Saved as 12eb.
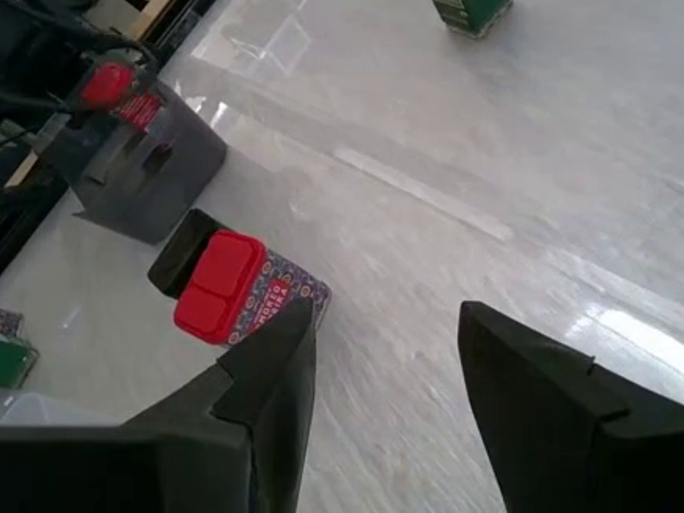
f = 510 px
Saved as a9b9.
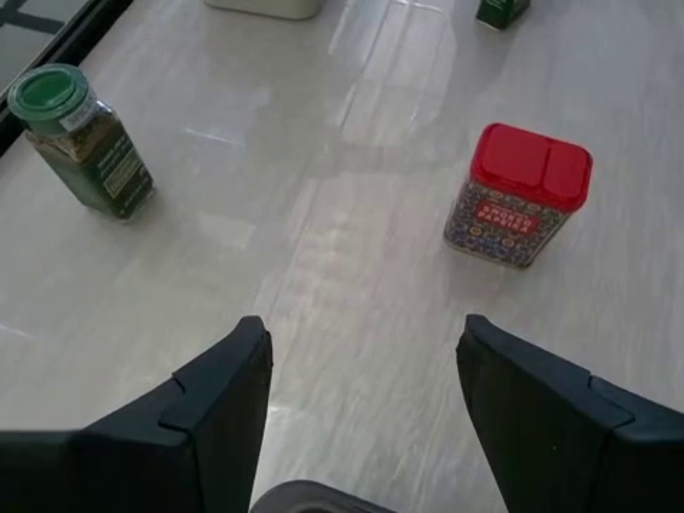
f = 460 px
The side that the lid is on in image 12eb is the left.
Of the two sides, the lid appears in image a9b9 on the right.
